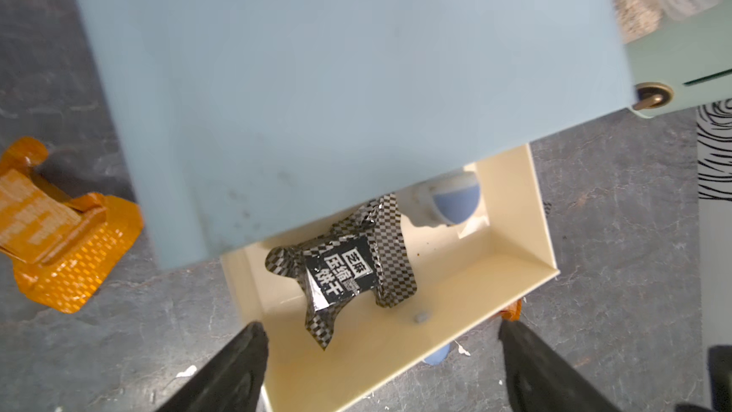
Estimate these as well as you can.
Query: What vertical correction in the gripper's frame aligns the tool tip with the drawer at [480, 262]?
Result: down: 0.056 m
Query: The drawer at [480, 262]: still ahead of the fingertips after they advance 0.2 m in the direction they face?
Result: nope
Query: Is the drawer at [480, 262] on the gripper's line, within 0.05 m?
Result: nope
